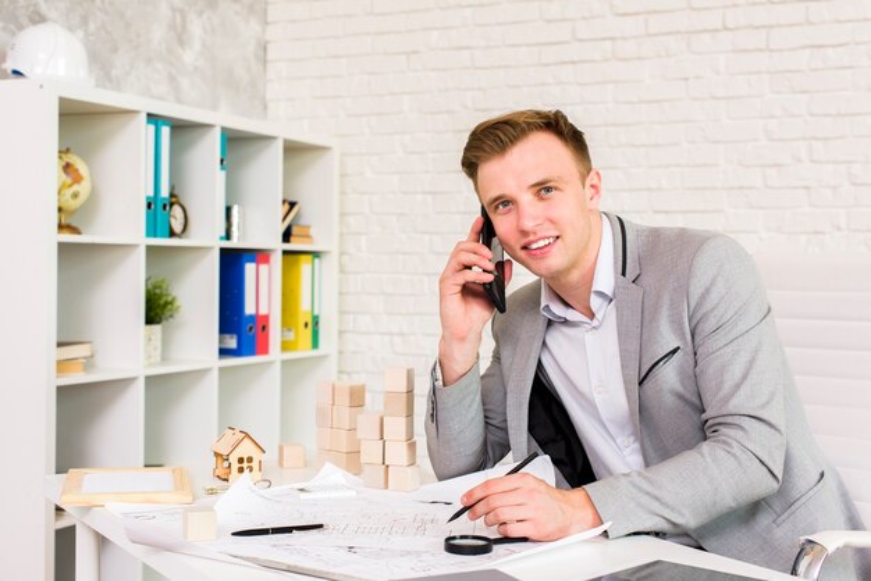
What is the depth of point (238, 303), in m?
3.45
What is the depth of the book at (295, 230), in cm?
375.2
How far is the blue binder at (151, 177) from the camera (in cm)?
301.6
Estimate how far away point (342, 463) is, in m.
1.93
